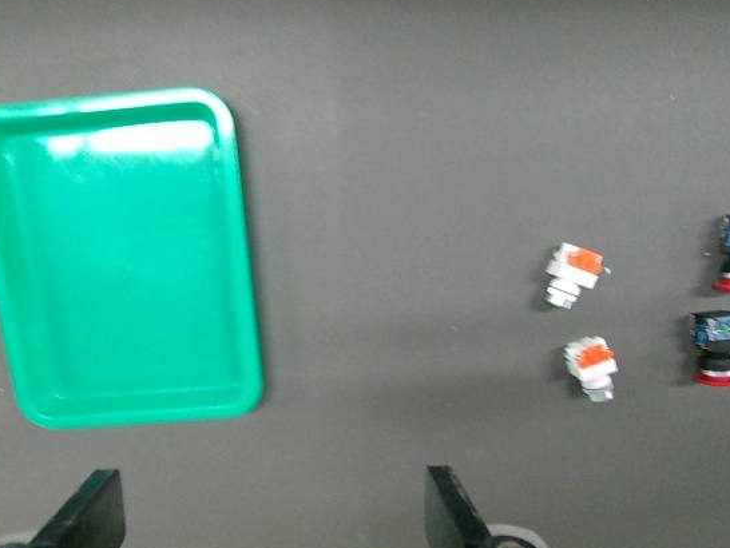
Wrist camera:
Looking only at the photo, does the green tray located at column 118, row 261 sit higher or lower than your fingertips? higher
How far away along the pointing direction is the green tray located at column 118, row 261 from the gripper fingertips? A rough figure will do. around 39 centimeters
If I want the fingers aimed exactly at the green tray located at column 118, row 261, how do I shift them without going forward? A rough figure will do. 19 centimeters to the left, 8 centimeters up
